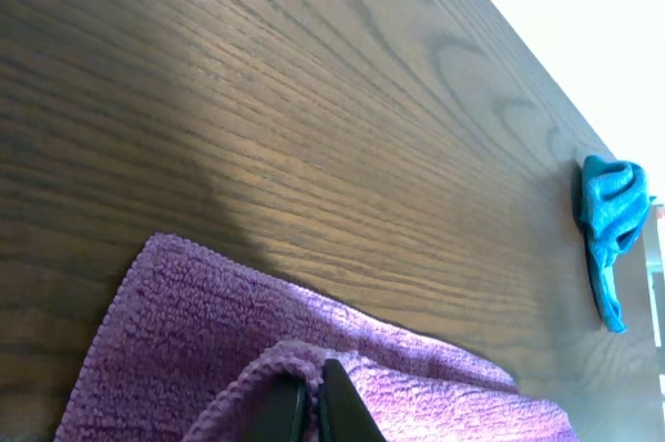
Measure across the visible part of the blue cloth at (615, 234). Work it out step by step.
Real size ≈ 20.3 cm
Opposite edges: (612, 332), (618, 162)
Size in the image = √((618 - 612)² + (332 - 162)²) = 170 px
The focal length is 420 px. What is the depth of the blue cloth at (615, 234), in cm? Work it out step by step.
Distance from the camera = focal length · real size / size in the image = 420 · 20.3 / 170 = 50.2 cm
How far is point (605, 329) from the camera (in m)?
0.525
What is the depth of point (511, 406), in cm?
24.3
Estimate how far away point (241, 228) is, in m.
0.156
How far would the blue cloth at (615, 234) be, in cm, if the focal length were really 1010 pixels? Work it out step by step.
Distance from the camera = focal length · real size / size in the image = 1010 · 20.3 / 170 = 120.6 cm
